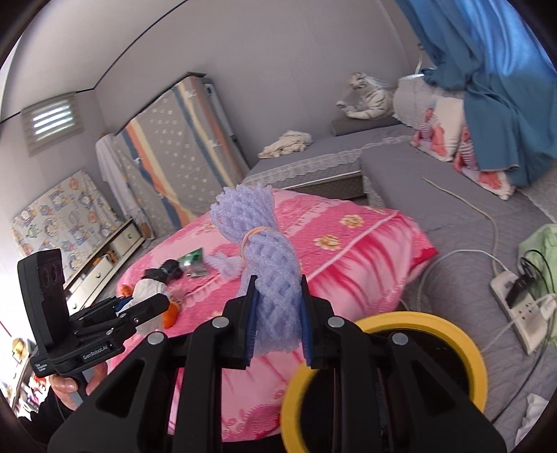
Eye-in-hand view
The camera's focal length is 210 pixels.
Which one's nearer, the point at <416, 158> or the point at <177, 182>?
Closer: the point at <416, 158>
Between the point at <323, 301> and the point at <254, 235>, what's the distance?
It's about 5.7 centimeters.
From the camera's point of view, is the point at <128, 253> more than 100 centimeters away? (yes/no)
yes
Can you tell if the point at <389, 212> is more than 20 centimeters away from the camera? (yes/no)
yes
Give the depth of the point at <127, 78> relative to the camera.
The point at <127, 78> sits about 203.7 centimeters away.
Looking at this photo, what's the depth of the point at <254, 235>?
12.8 centimeters from the camera.
The point at <128, 253> from the point at <416, 158>, distance?
342.4 centimeters
What depth does the camera see the point at <323, 301> at?
I'd estimate 9.5 centimeters.
